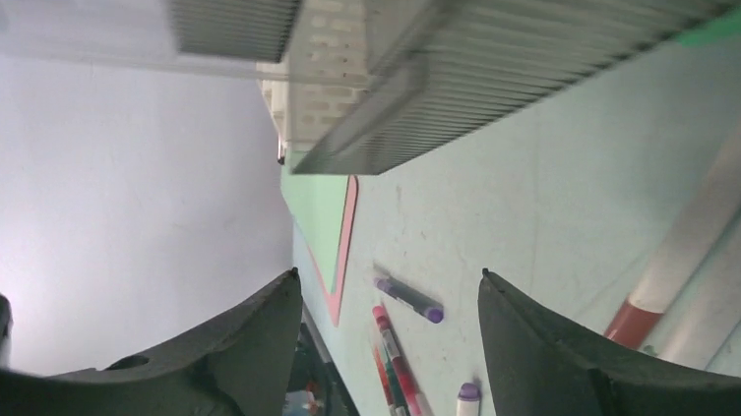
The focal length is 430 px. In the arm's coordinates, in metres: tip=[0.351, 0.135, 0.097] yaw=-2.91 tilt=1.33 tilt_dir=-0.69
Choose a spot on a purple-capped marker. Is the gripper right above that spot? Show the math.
Purple-capped marker: at (392, 287)
Spot straight below the gripper: (579, 267)
Offset right in the image ≈ -0.198 m
Offset up in the image ≈ -0.034 m
Image right, in the arm's axes = (cos(yaw), sin(yaw)) = (cos(-2.91), sin(-2.91)) = (-0.973, -0.230)
Image up, in the arm's axes = (-sin(yaw), cos(yaw)) = (0.230, -0.973)
Move = offset right × image right + offset up × image up = -0.198 × (-0.973, -0.230) + (-0.034) × (0.230, -0.973) = (0.185, 0.079) m
Goal = tip + move = (0.351, 0.135) + (0.185, 0.079) = (0.536, 0.214) m
Length of the move = √(0.185² + 0.079²) = 0.201 m
Lined up (within 0.02 m)? 0.201 ≥ 0.02, so no
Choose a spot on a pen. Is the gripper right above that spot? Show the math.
Pen: at (417, 405)
Spot straight below the gripper: (579, 267)
Offset right in the image ≈ -0.155 m
Offset up in the image ≈ -0.121 m
Image right, in the arm's axes = (cos(yaw), sin(yaw)) = (cos(-2.91), sin(-2.91)) = (-0.973, -0.230)
Image up, in the arm's axes = (-sin(yaw), cos(yaw)) = (0.230, -0.973)
Move = offset right × image right + offset up × image up = -0.155 × (-0.973, -0.230) + (-0.121) × (0.230, -0.973) = (0.123, 0.153) m
Goal = tip + move = (0.351, 0.135) + (0.123, 0.153) = (0.474, 0.288) m
Length of the move = √(0.123² + 0.153²) = 0.196 m
Lined up (within 0.02 m)? 0.196 ≥ 0.02, so no
